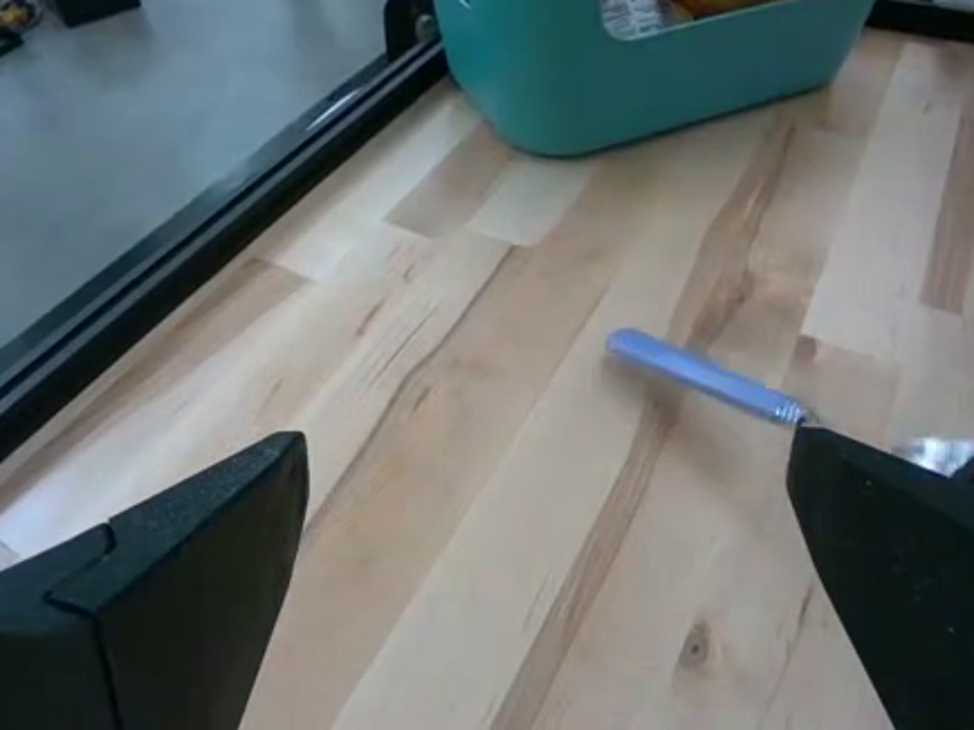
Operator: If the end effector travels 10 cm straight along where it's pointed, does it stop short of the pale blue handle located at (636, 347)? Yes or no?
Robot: yes
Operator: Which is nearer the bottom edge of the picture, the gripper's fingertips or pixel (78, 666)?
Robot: Pixel (78, 666) is nearer the bottom of the picture than the gripper's fingertips.
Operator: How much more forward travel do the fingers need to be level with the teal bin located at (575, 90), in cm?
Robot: Moving straight along its axis, the tool tip reaches the level of the teal bin located at (575, 90) after 30.7 cm.
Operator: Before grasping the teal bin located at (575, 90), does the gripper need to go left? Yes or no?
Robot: no
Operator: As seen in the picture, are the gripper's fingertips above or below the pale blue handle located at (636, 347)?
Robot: In the picture, the gripper's fingertips are below the pale blue handle located at (636, 347).
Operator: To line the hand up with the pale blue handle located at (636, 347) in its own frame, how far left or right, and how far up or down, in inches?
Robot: To center the pale blue handle located at (636, 347) on the tool axis, the gripper moves 2.1 in right and 2.3 in down.
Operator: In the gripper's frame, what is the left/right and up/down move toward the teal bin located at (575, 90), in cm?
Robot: Aligning the claw with the teal bin located at (575, 90) in gripper coordinates takes 3.7 cm right and 4.4 cm up.
